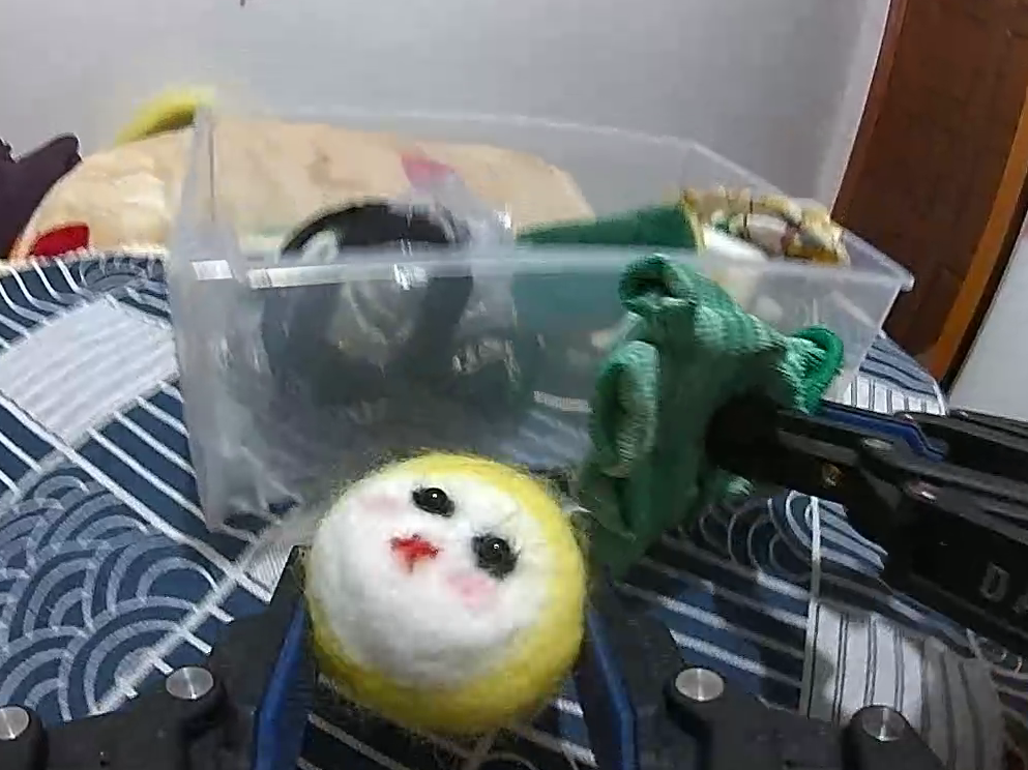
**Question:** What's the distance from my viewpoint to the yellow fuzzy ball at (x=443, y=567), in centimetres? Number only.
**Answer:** 9.3

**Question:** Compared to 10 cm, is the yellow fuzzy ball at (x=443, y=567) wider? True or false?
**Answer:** false

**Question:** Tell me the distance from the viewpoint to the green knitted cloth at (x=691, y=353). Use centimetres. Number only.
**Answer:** 13.2

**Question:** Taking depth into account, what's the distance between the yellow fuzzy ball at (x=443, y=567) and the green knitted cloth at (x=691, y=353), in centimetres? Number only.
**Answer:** 7.6

